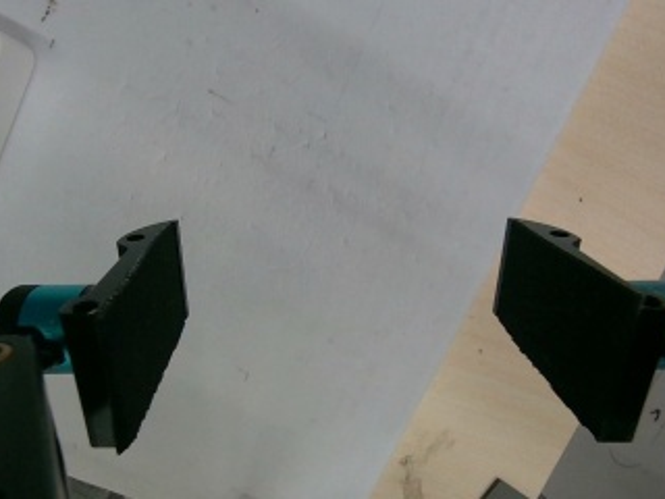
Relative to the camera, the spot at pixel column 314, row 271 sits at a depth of 25.7 cm.
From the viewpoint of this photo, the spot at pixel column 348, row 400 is 27.1 cm away.
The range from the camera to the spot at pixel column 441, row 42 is 24.9 cm.
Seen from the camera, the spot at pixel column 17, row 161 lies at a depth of 22.7 cm.
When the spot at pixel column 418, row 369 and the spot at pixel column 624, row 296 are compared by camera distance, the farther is the spot at pixel column 418, row 369.
